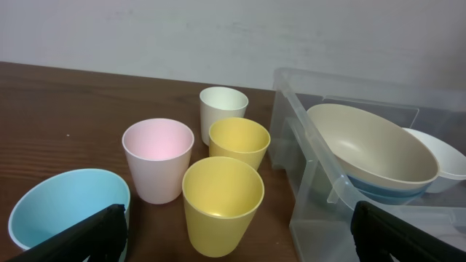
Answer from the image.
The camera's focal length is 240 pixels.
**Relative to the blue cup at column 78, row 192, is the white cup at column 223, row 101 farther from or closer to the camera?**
Farther.

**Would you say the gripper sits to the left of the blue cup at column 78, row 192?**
No.

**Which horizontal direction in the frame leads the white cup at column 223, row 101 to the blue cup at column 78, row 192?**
Left.

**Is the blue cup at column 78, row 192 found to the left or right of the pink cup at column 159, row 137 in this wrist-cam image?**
Left.

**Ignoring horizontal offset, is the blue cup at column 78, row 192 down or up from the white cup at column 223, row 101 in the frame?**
Down.

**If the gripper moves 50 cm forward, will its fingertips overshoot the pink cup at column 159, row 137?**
Yes.

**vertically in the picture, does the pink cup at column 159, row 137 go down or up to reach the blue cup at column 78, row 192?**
Down.

